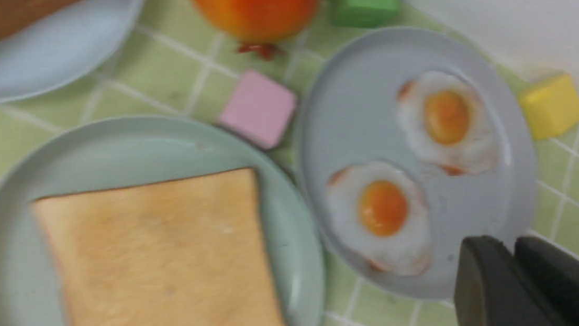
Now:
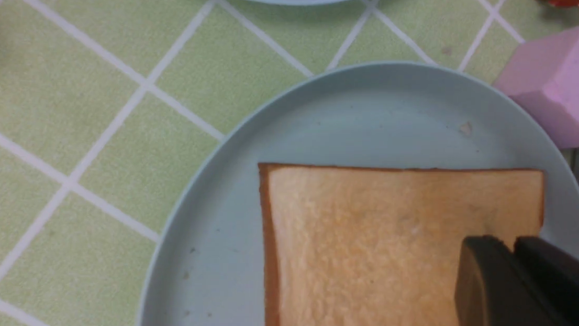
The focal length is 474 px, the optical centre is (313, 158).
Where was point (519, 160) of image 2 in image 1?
[242, 166]
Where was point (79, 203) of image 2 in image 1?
out of view
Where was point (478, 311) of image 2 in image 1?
on the gripper
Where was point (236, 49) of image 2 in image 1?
[11, 131]
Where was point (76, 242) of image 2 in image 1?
out of view
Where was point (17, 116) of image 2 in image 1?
out of view
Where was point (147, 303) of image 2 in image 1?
out of view
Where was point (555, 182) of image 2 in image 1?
[268, 177]
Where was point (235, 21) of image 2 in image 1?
[7, 113]
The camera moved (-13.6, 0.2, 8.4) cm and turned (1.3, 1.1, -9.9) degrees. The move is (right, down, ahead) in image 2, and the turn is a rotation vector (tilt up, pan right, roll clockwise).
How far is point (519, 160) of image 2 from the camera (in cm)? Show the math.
Same point in image 1: (242, 166)
Lens distortion: small
Corrected for the turn = (242, 166) rotated by (-1.3, -1.1, 9.9) degrees = (231, 164)
Parallax in x = 231 - 519 = -288 px
Pixels from centre = 231 - 313 = -82 px
Depth = (focal length × move right - pixels from centre × move ahead) / parallax = (474 × (-13.6) - (-82) × 8.4) / (-288) = (-6446.4 - (-688.8)) / (-288) = -5757.6 / (-288) = 20.0 cm
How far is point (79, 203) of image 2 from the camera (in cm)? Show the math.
Same point in image 1: out of view, so can't triangulate
Estimated depth ≈ 15.0 cm
